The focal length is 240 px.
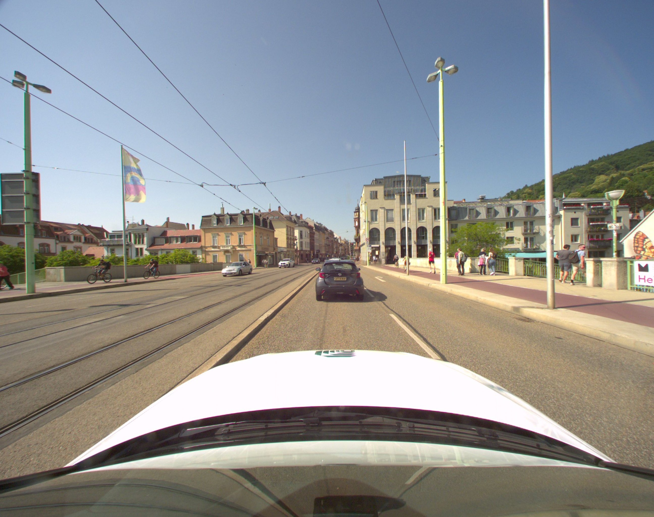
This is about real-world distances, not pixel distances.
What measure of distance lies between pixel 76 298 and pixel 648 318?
19189mm

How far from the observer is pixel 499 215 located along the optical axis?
43.7 meters

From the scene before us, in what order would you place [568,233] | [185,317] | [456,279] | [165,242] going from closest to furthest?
[185,317] < [456,279] < [568,233] < [165,242]

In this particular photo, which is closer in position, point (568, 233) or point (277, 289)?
point (277, 289)

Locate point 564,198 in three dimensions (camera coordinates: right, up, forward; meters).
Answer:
(42.51, 10.63, 44.71)

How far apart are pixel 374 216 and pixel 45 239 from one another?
84.4 m

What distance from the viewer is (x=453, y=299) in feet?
29.1

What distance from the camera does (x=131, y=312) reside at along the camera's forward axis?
716 cm

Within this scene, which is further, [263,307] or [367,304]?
[367,304]

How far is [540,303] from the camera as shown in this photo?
680cm

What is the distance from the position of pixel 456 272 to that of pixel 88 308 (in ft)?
66.1

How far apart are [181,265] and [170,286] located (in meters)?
16.0

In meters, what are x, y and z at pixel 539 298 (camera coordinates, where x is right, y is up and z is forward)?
(6.27, -1.23, 7.37)

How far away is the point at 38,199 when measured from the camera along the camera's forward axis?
1270cm

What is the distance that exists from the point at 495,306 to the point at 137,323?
9671mm

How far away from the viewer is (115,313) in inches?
282

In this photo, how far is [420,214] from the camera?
44948 millimetres

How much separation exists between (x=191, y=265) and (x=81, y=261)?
90.5 feet

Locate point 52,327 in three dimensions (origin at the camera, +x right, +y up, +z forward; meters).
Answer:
(-6.48, -1.61, 5.68)

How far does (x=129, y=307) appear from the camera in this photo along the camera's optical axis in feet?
26.0

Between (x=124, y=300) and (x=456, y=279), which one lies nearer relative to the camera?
(x=124, y=300)

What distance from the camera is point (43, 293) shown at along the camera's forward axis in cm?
1245

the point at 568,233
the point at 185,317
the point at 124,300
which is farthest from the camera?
the point at 568,233
